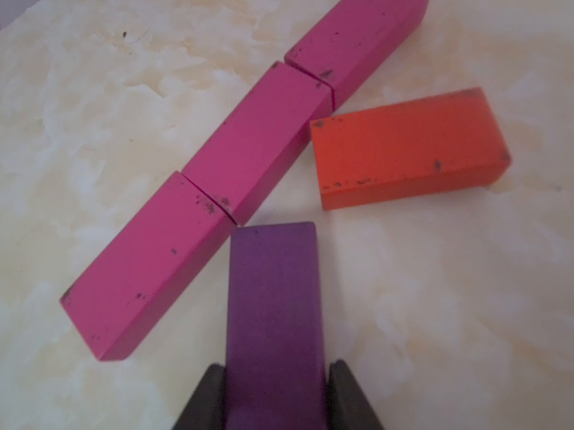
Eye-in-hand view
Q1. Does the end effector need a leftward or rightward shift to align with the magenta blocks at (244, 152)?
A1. left

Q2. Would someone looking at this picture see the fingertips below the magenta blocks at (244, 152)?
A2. yes

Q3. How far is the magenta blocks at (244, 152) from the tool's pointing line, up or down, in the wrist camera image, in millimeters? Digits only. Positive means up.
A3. +49

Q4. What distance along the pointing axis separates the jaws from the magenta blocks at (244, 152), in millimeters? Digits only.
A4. 53

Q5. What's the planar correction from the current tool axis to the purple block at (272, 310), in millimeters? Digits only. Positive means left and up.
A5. (+1, +19)

